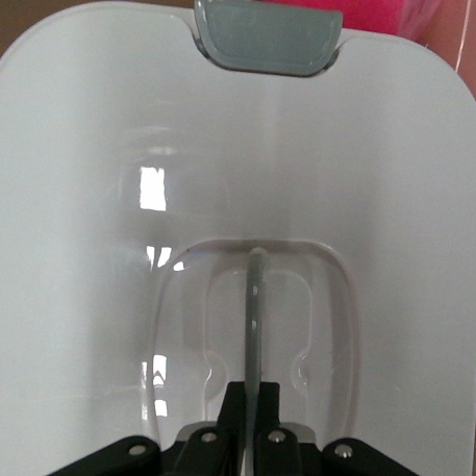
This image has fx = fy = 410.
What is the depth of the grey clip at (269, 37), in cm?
16.8
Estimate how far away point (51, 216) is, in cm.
16.8
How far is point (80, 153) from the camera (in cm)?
16.9
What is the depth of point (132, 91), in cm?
16.8
